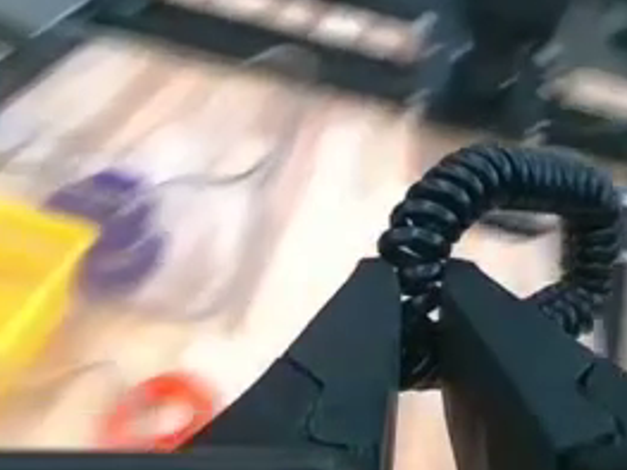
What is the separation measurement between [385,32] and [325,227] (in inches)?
13.60

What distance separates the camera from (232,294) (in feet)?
1.573

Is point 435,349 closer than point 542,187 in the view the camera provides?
Yes

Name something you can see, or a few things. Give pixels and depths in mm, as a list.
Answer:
- black spring keychain [539, 194]: 123 mm

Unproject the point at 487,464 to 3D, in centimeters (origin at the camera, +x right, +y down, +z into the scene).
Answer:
(1.8, 2.4, 8.2)

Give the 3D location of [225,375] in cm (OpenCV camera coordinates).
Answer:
(-4.7, 7.5, 42.9)

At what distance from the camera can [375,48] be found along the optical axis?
2.517 ft

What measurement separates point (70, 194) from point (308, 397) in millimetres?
472

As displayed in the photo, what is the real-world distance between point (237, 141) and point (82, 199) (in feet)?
0.488

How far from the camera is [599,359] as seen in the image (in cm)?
7.5

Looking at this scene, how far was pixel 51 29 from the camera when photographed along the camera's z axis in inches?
25.97

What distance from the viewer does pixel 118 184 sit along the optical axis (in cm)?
52.2

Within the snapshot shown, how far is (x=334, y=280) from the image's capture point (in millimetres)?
504

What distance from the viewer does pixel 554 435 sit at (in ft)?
0.208

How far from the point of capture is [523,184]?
0.396ft

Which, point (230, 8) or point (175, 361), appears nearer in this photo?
point (175, 361)

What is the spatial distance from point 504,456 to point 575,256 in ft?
0.216

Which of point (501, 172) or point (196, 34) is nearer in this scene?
point (501, 172)
